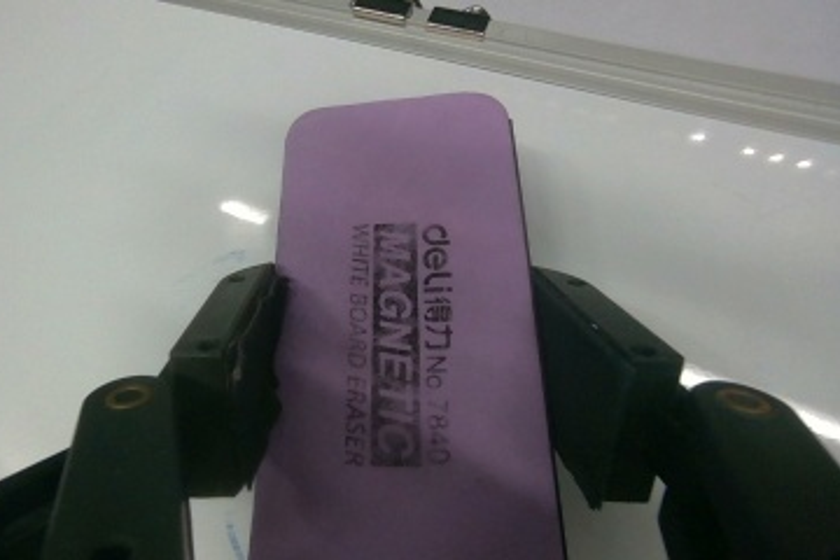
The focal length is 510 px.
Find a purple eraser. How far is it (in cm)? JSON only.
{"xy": [407, 472], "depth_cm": 7.8}
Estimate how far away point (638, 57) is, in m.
0.143
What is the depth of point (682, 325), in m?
0.115
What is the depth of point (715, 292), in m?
0.117
